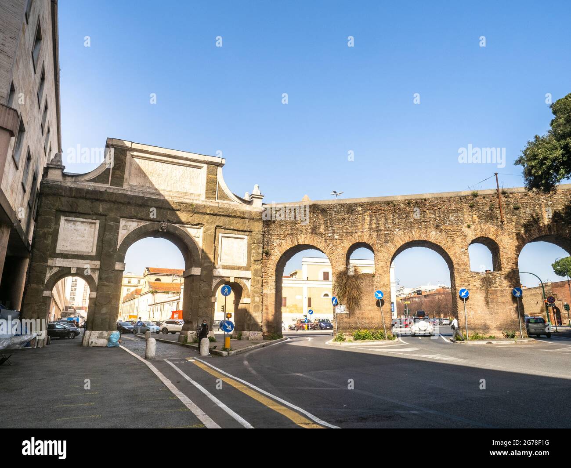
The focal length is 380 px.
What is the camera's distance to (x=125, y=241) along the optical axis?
20781 mm

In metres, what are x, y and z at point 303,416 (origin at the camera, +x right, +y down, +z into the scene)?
(0.24, 2.48, 5.11)

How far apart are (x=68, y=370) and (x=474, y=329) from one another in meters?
19.0

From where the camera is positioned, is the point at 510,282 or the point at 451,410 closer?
the point at 451,410

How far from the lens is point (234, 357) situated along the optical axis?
548 inches

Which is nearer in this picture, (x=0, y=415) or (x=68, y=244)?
(x=0, y=415)

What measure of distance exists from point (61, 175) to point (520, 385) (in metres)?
21.6

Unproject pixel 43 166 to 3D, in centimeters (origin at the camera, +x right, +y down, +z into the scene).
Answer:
(-1372, -383, 2133)

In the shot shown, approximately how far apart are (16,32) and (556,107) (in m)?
22.1

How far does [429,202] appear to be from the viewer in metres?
22.4

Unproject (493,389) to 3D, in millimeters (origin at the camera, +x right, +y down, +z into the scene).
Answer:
(3931, 2933, 7102)

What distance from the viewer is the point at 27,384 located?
808cm

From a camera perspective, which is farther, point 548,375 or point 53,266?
point 53,266

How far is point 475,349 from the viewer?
1582 centimetres

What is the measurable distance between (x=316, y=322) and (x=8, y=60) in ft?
144

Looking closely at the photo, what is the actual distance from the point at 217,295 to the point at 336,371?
4482 cm

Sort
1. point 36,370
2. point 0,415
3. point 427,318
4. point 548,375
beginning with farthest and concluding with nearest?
1. point 427,318
2. point 36,370
3. point 548,375
4. point 0,415

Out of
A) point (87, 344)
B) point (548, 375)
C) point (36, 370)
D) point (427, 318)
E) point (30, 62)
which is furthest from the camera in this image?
point (427, 318)

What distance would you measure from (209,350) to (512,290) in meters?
16.2

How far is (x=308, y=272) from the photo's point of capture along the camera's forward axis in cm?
6003

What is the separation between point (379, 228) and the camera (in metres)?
22.6

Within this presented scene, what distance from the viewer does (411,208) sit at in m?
22.6

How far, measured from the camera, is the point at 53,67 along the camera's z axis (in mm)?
20500
